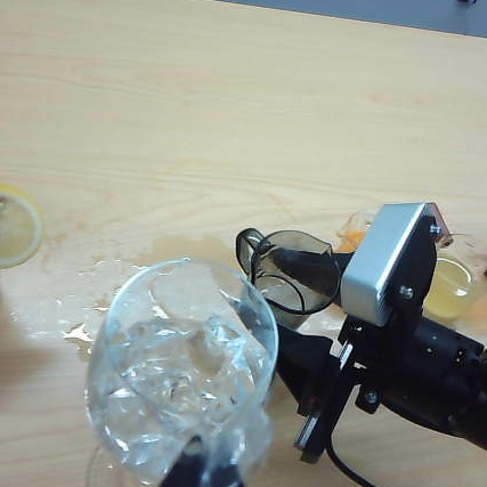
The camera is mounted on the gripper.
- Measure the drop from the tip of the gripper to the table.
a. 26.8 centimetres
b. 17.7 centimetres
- a.
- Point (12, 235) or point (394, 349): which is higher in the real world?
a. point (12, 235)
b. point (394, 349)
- b.
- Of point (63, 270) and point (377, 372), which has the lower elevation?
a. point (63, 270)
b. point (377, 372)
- a.
